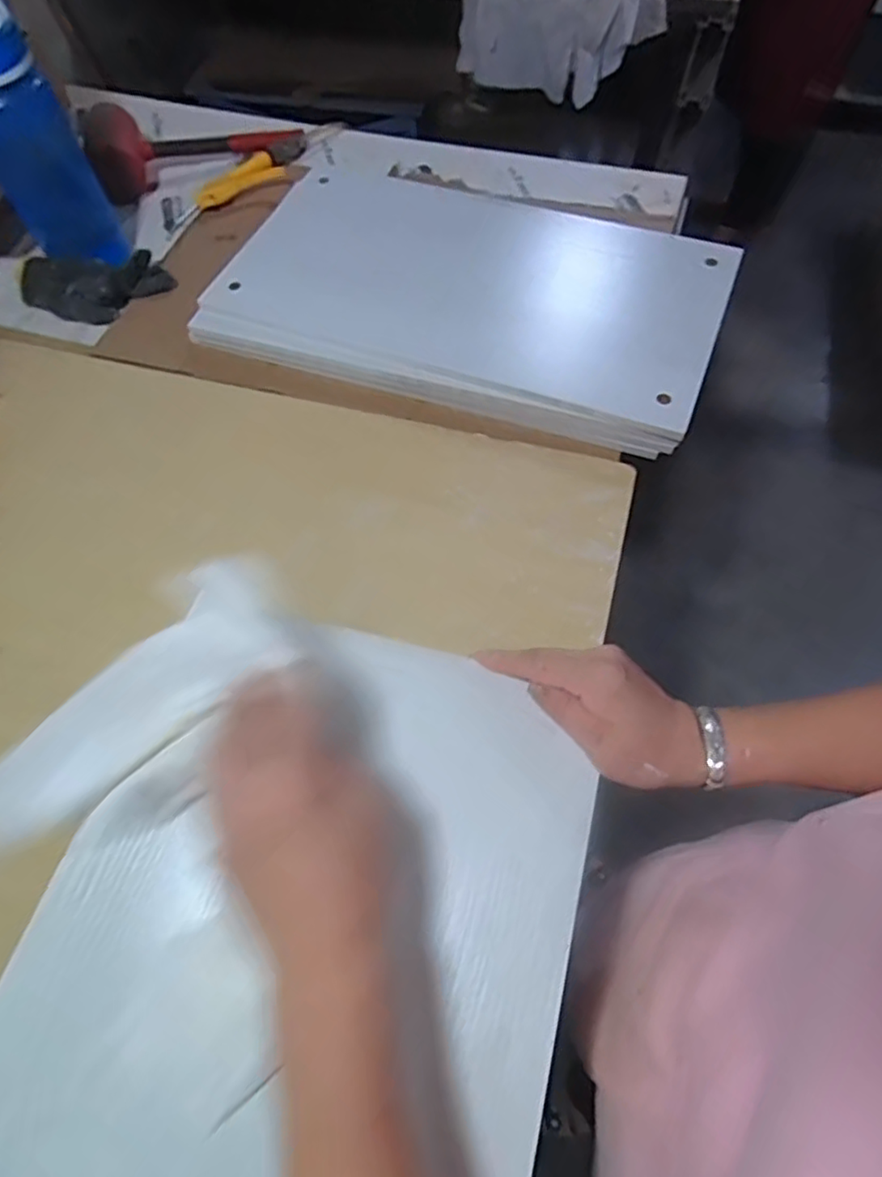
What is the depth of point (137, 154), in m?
0.852
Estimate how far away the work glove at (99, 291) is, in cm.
77.2
